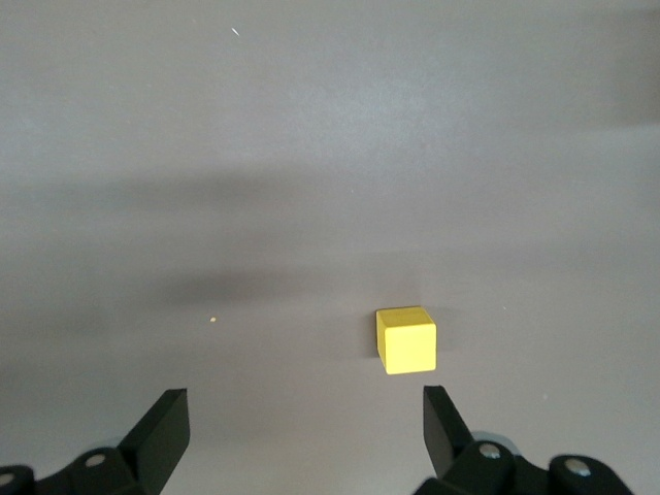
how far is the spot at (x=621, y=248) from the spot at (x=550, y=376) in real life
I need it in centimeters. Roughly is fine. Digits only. 16
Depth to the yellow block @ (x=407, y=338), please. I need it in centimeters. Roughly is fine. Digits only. 38
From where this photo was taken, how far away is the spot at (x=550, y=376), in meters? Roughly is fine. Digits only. 0.45
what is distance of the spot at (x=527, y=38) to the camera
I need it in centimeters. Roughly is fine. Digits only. 36
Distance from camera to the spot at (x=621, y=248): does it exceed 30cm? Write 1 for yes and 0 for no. 1
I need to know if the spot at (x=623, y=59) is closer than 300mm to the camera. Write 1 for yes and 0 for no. 0
